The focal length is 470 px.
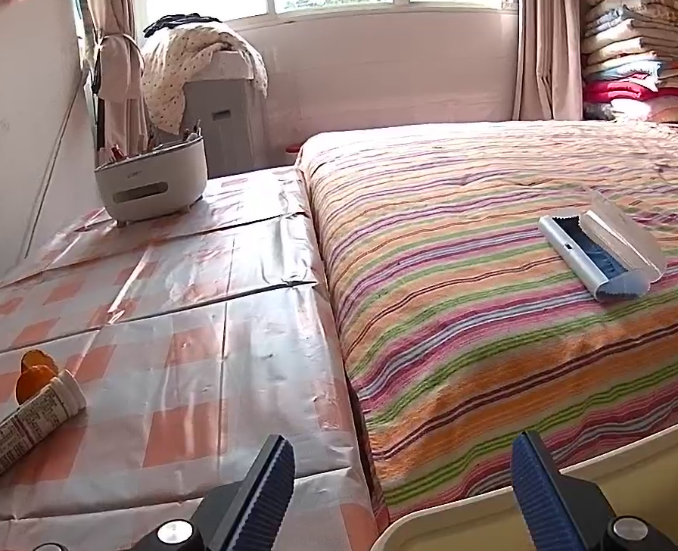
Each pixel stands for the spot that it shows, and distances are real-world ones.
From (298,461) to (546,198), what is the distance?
501 millimetres

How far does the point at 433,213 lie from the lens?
0.586 meters

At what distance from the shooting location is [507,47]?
2550 mm

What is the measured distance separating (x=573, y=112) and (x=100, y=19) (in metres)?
2.478

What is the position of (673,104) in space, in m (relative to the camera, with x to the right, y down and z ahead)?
(1.698, -0.961, 1.860)

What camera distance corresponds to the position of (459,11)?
246.7 cm

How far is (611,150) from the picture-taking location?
0.939 metres

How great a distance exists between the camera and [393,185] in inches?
29.59

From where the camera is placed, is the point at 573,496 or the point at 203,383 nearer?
the point at 573,496

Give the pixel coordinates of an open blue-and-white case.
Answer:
(600, 255)

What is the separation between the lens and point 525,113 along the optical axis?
2605mm

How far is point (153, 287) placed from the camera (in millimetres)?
503

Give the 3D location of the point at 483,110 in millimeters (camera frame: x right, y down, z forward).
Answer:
(878, -1061, 2708)

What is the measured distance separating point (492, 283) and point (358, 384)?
14.4cm

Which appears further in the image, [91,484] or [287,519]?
[91,484]

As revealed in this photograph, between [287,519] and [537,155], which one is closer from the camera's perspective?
[287,519]

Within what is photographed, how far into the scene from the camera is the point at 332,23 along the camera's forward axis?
244.0cm

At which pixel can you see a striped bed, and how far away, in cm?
(504,337), 30.8 cm

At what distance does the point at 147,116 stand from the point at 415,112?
155.9cm
